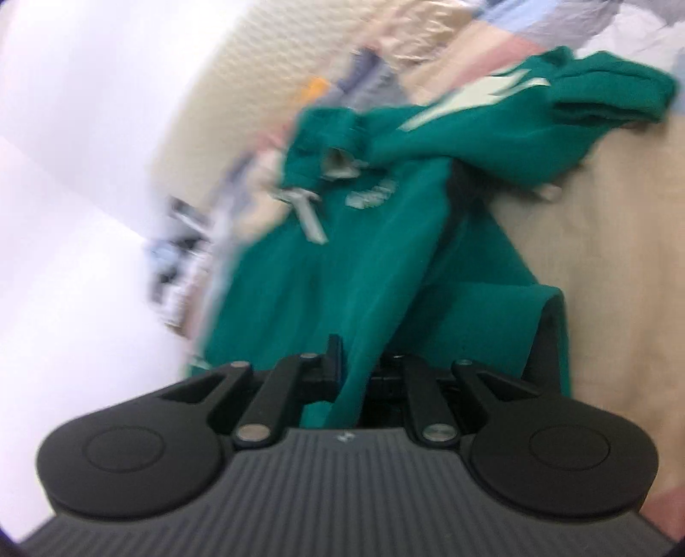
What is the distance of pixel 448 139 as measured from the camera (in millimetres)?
268

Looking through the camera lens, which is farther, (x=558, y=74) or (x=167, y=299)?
(x=167, y=299)

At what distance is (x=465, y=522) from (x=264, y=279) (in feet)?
1.624

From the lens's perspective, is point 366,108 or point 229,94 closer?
point 366,108

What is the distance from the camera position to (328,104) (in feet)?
2.302

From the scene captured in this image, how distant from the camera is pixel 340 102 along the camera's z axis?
69.6 centimetres

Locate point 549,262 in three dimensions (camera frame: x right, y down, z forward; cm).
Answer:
(14.6, -0.2, 19.9)

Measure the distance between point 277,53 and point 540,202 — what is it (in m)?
1.049

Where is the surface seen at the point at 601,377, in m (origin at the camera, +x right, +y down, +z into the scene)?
(0.143, 0.063, 0.129)

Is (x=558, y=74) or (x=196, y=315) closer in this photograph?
(x=558, y=74)

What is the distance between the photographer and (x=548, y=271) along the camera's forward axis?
197 mm

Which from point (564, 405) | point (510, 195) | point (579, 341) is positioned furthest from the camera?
point (510, 195)

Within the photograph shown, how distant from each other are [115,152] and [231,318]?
52.78 inches

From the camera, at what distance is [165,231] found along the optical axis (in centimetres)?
152.6

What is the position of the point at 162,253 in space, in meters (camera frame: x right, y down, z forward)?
(-0.927, -0.059, 1.385)

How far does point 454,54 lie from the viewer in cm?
49.5

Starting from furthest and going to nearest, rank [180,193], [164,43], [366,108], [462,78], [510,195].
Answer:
[180,193]
[164,43]
[366,108]
[462,78]
[510,195]

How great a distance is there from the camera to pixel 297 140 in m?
0.595

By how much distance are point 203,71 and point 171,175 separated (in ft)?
1.639

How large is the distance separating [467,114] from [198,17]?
121.3 cm

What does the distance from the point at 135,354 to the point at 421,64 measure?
153.4 centimetres

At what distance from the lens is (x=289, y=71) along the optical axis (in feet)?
3.132

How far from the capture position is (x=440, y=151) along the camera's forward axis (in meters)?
0.279
